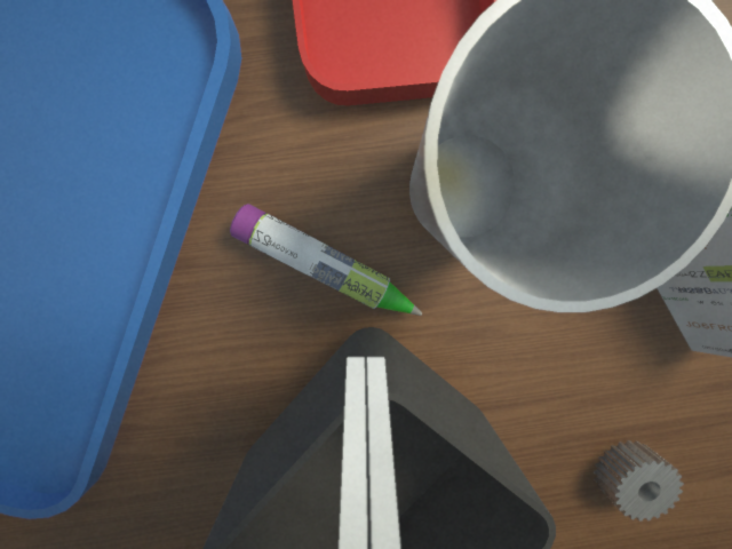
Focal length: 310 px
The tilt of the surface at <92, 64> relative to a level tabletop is 0°.
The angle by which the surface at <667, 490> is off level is 0°.
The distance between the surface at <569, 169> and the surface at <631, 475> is 18 cm.
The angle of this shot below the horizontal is 80°.
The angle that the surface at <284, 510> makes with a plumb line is 0°.
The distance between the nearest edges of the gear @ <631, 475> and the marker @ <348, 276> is 15 cm.
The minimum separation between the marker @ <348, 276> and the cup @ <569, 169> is 3 cm.
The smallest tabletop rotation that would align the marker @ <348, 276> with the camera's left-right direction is 28°.
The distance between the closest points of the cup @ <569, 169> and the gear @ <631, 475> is 15 cm.
